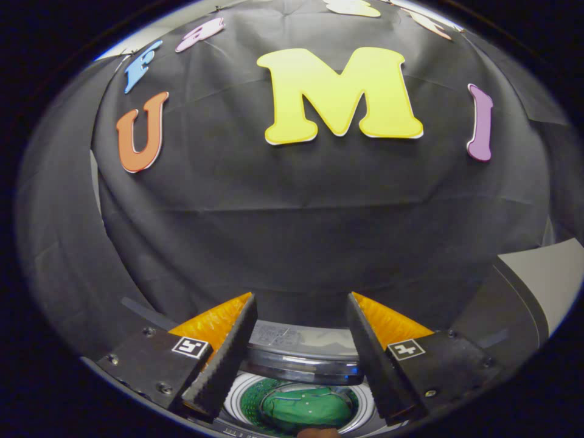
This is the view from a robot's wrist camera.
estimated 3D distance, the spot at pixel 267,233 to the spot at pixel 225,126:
34.5cm
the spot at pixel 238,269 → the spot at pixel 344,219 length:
37.5cm
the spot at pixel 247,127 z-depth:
41.7cm
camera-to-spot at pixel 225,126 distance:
42.5cm
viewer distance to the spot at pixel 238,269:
59.3cm
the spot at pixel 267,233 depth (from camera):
51.7cm
